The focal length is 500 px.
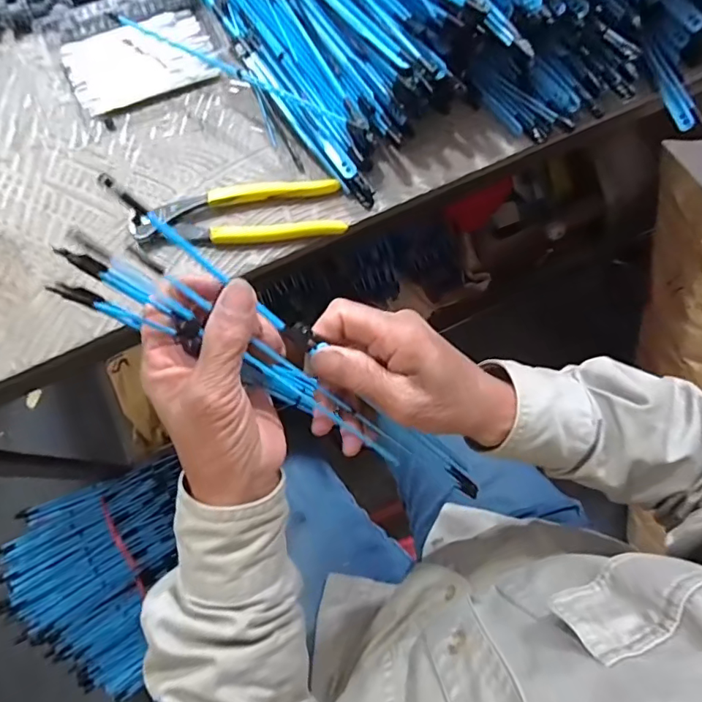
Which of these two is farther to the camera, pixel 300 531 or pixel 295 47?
pixel 300 531

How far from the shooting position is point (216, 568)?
26.2 centimetres

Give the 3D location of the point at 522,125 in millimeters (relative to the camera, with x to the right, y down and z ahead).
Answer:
(149, -196, 432)

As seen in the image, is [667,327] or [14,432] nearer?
[667,327]

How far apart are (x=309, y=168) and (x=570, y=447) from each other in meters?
0.296

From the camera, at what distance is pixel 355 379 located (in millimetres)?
270

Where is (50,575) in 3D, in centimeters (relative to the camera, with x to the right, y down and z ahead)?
(-40.9, 30.6, 67.7)

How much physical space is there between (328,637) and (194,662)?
24.3 centimetres

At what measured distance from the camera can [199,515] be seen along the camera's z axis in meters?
0.257

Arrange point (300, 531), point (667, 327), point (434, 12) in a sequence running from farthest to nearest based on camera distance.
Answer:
point (667, 327) > point (300, 531) > point (434, 12)

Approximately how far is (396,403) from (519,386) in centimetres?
8.6

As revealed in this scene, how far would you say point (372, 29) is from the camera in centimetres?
38.8

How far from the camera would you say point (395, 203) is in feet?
1.363

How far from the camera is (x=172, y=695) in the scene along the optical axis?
0.879 feet

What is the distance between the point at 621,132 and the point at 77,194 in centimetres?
96.2

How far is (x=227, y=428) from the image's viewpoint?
24.2cm

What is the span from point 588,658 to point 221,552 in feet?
0.578

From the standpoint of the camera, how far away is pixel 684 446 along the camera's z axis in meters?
0.299

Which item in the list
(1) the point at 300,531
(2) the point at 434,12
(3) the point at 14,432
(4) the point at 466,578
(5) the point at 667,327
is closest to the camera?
(2) the point at 434,12

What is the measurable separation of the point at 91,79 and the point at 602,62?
0.442m

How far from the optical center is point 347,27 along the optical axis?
0.401 meters

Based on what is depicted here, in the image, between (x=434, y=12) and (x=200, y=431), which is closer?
(x=200, y=431)

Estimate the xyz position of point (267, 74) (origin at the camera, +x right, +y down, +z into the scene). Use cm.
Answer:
(-7.0, -23.2, 41.6)
